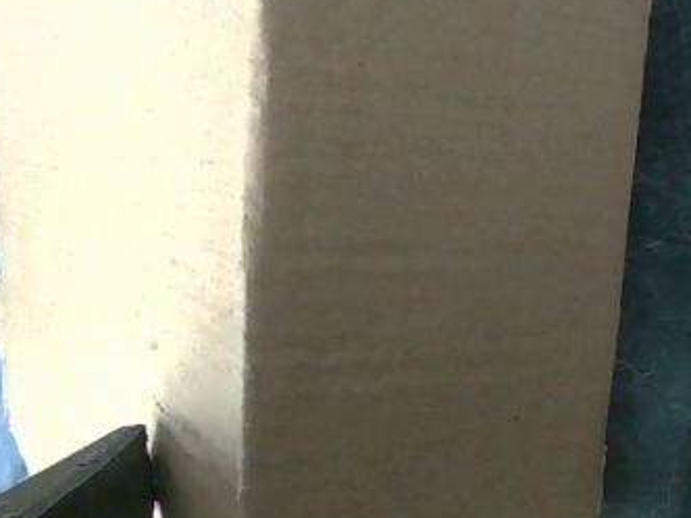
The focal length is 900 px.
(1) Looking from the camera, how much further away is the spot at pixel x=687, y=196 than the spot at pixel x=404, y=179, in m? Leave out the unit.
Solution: 0.051
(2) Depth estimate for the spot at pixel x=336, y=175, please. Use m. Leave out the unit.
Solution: 0.109
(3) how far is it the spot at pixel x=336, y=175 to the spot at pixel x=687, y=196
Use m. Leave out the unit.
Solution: 0.085
